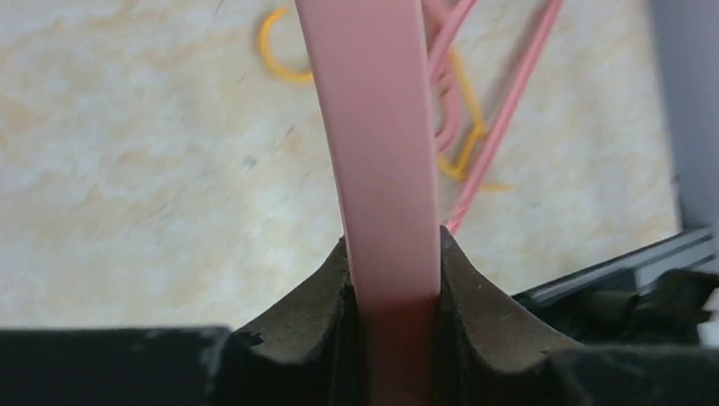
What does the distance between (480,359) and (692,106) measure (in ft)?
2.753

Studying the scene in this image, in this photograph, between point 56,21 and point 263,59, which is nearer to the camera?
point 56,21

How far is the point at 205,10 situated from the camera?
38.8cm

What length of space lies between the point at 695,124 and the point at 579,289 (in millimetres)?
359

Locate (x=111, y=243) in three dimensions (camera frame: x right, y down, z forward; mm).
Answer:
(-160, 26, 356)

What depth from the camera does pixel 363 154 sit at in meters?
0.082

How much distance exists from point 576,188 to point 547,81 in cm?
12.9

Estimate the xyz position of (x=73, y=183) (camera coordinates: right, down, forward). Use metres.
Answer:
(-0.180, -0.013, 0.346)

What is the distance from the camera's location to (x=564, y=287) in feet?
1.884

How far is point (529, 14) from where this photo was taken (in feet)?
1.852

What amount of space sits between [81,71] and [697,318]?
51.9 cm

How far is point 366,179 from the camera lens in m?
0.084

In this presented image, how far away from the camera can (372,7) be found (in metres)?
0.071

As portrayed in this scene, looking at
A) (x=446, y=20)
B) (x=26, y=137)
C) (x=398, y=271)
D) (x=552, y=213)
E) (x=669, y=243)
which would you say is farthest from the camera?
(x=669, y=243)

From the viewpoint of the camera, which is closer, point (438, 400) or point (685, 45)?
point (438, 400)

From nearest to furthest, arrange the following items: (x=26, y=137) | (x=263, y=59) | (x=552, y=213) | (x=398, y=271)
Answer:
(x=398, y=271) < (x=26, y=137) < (x=263, y=59) < (x=552, y=213)

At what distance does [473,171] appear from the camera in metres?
0.484

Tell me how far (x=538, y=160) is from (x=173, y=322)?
0.395 metres

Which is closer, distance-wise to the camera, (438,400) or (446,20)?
(438,400)

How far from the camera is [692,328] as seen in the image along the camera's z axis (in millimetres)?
441

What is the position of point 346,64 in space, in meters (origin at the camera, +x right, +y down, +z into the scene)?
(-0.002, -0.020, 0.074)

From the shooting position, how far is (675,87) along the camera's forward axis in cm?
73.5

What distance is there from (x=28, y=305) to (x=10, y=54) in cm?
15.3
